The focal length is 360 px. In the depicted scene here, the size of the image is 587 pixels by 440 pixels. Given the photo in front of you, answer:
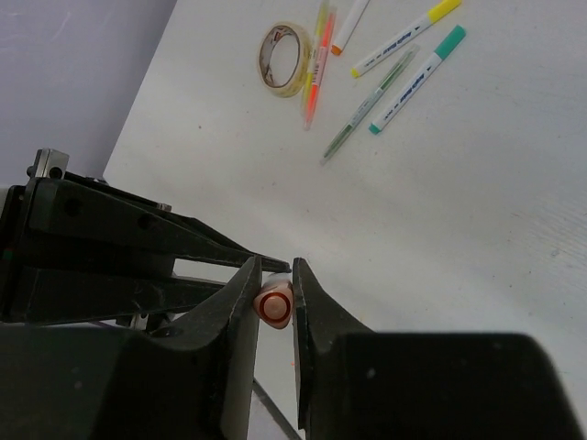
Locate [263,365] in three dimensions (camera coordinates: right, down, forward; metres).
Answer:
(-0.035, 0.164, 0.420)

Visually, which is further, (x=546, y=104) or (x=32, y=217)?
(x=546, y=104)

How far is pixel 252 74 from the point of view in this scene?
0.512 metres

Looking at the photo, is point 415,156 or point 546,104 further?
point 415,156

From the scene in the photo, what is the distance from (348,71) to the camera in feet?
1.347

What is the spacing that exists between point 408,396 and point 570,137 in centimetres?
32.7

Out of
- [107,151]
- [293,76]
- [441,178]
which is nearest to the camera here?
[441,178]

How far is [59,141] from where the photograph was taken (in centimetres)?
71.5

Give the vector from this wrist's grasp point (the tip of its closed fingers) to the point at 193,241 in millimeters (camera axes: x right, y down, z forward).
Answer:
(-44, -8, 32)

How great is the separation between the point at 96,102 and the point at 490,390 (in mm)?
850

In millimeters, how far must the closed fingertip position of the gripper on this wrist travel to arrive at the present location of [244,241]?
327

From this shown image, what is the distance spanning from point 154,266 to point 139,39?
701 millimetres

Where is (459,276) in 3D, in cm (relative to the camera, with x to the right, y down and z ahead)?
(14.3, 4.4, 30.7)

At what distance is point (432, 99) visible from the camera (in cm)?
34.5

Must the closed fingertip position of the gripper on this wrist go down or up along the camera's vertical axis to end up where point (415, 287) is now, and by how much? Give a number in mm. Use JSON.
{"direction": "down", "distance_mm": 40}

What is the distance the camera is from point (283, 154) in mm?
453

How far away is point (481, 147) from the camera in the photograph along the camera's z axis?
31.2cm

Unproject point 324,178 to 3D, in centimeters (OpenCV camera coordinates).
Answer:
(3.5, -5.4, 40.9)

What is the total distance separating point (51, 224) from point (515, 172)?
32.0 centimetres

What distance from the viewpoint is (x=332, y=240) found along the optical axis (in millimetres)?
390

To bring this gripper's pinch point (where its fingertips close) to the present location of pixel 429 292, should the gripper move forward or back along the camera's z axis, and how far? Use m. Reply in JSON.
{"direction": "forward", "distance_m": 0.171}

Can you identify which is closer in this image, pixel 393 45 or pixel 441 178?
pixel 441 178

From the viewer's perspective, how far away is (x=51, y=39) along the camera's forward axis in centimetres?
62.8

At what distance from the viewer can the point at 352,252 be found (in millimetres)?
373

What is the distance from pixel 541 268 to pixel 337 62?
0.305 meters

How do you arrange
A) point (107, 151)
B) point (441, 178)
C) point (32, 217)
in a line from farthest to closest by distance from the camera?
point (107, 151) > point (441, 178) > point (32, 217)

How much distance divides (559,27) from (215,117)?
1.401 ft
